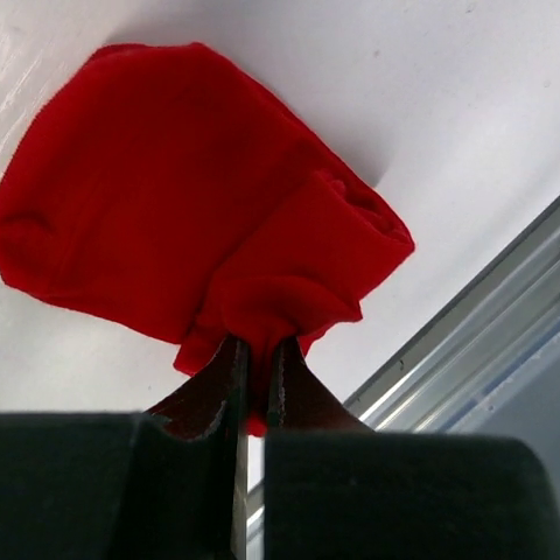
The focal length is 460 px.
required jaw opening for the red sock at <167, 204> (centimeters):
9.3
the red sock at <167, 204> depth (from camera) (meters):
0.128
